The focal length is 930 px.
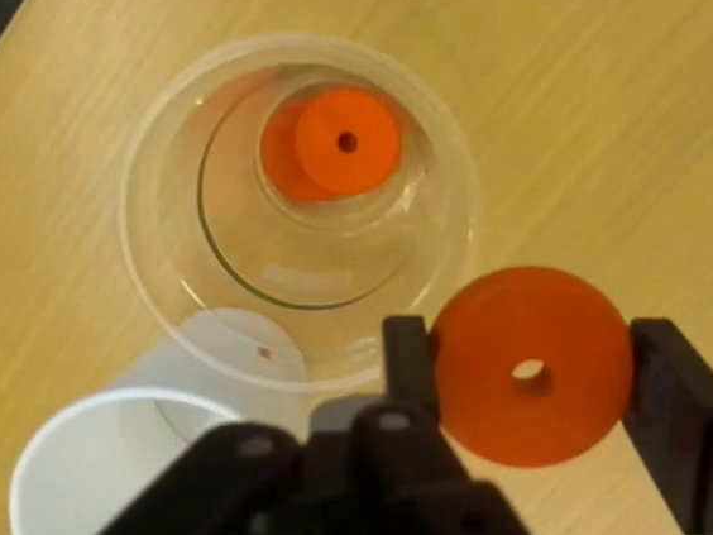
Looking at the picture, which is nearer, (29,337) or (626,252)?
(626,252)

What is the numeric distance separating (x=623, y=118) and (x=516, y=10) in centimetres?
5.5

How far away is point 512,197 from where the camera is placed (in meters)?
0.343

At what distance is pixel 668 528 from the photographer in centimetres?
37.8

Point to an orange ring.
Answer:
(530,424)

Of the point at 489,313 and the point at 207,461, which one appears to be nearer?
the point at 207,461

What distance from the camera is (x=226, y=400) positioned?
10.19 inches

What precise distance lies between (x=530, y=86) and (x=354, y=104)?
0.214 feet

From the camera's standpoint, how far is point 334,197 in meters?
0.339

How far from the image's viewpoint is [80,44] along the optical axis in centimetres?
33.7

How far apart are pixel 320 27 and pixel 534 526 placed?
21.7 cm

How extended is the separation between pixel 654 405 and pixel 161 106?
0.780 feet

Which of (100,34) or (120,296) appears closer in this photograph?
(100,34)

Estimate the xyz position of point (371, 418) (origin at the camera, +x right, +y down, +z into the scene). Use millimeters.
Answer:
(2, 20, 127)

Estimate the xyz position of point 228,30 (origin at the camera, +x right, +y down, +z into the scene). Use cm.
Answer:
(-4.6, -8.5, 33.3)

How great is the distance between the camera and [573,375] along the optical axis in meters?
0.168

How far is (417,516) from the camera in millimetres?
98

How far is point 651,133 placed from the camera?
333 mm

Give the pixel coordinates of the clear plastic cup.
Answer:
[310, 253]
